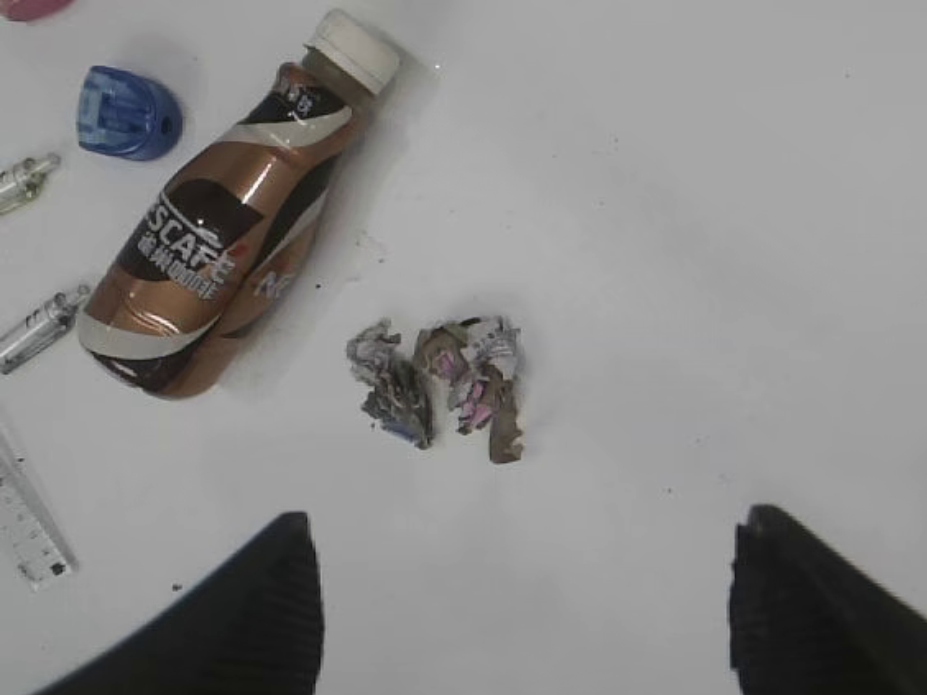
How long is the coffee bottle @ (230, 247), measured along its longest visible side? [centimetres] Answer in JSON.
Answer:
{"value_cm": 16.5}
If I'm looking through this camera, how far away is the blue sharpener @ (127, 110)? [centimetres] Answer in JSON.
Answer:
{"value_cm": 34.3}
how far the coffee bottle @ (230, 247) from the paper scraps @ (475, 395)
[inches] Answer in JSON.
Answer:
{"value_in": 4.3}
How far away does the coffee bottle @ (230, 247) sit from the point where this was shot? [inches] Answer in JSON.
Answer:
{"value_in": 11.9}
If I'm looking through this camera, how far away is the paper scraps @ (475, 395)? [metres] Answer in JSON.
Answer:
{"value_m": 0.327}
